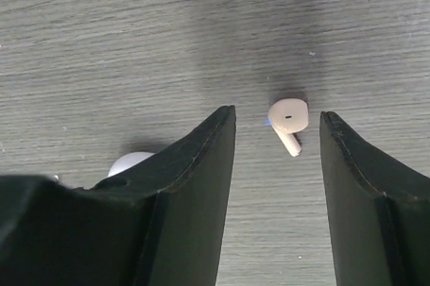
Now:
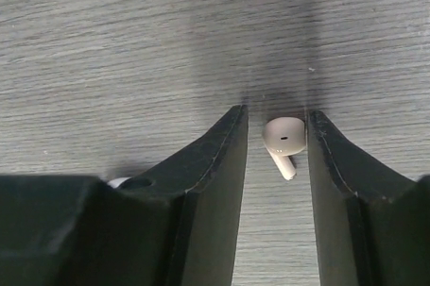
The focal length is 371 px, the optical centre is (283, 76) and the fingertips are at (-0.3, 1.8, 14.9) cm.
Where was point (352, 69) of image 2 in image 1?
[348, 54]
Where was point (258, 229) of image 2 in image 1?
[259, 202]
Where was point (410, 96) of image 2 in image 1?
[400, 79]
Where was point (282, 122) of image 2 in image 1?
[286, 103]
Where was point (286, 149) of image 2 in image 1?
[291, 127]
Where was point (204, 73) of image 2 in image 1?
[214, 56]
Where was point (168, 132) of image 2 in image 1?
[180, 110]
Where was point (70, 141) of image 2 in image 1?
[88, 118]
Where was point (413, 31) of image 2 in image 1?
[403, 20]
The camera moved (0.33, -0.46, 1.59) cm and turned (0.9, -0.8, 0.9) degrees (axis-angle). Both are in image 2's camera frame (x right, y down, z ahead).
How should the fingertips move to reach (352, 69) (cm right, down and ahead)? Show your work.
Same point in image 1: (348, 54)
Lens distortion: small
Corrected for the turn = (348, 54) rotated by (-0.9, 0.8, -0.9) degrees = (353, 59)
Parallax in y = 59 - 69 = -10 px
Pixels from centre = 59 - 76 = -17 px
Depth = (focal length · move down - pixels from centre · move ahead) / parallax = (371 · (-0.46) - (-17) · 1.59) / (-10) = (-170.66 - (-27.03)) / (-10) = -143.63 / (-10) = 14.4 cm
Right of the camera = (x - centre x) · depth / focal length = (352 - 283) · 14.4 / 371 = 2.7 cm
Down from the camera = (y - centre y) · depth / focal length = (69 - 76) · 14.4 / 371 = -0.3 cm
From the fingertips = (right, down, depth) - fingertips = (2.7, -0.3, 14.4) - (-0.3, 1.8, 14.9) = (3.0, -2.1, -0.5) cm
Between the fingers? maybe
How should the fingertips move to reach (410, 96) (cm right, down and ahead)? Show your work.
Same point in image 1: (400, 79)
Lens distortion: small
Corrected for the turn = (400, 79) rotated by (-0.9, 0.8, -0.9) degrees = (406, 83)
Parallax in y = 83 - 96 = -13 px
Pixels from centre = 83 - 76 = 7 px
Depth = (focal length · move down - pixels from centre · move ahead) / parallax = (371 · (-0.46) - 7 · 1.59) / (-13) = (-170.66 - 11.13) / (-13) = -181.79 / (-13) = 14.0 cm
Right of the camera = (x - centre x) · depth / focal length = (410 - 283) · 14.0 / 371 = 4.8 cm
Down from the camera = (y - centre y) · depth / focal length = (96 - 76) · 14.0 / 371 = 0.8 cm
From the fingertips = (right, down, depth) - fingertips = (4.8, 0.8, 14.0) - (-0.3, 1.8, 14.9) = (5.1, -1.0, -0.9) cm
Between the fingers? no
